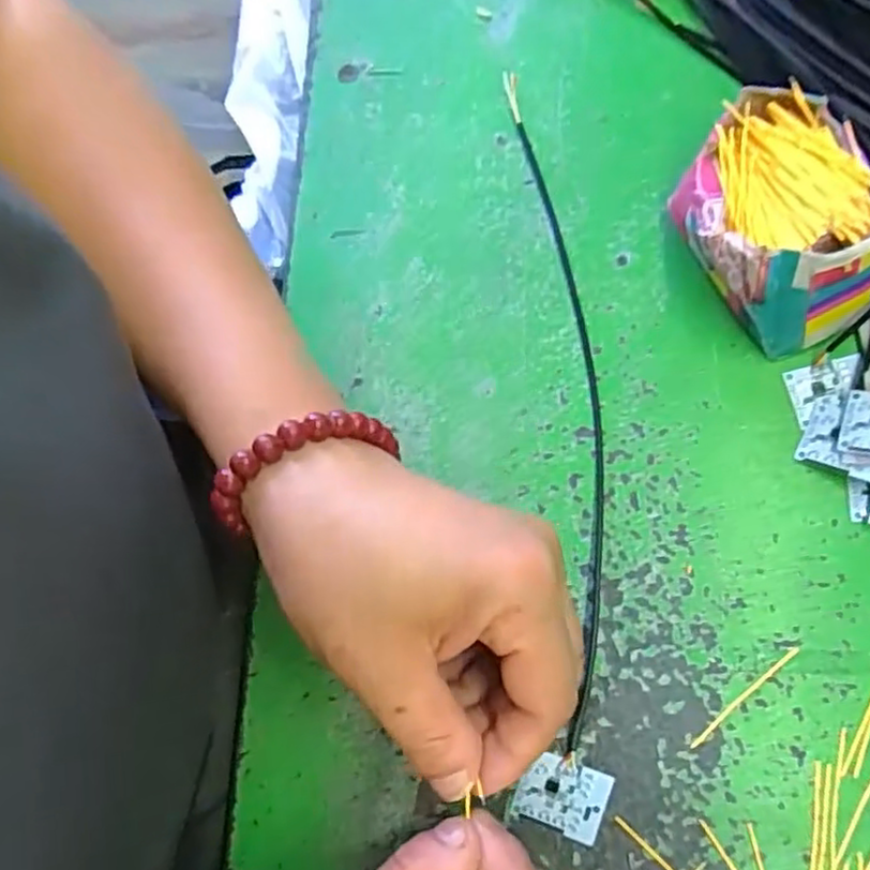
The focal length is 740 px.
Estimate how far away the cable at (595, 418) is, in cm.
29.4
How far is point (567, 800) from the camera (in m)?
0.265
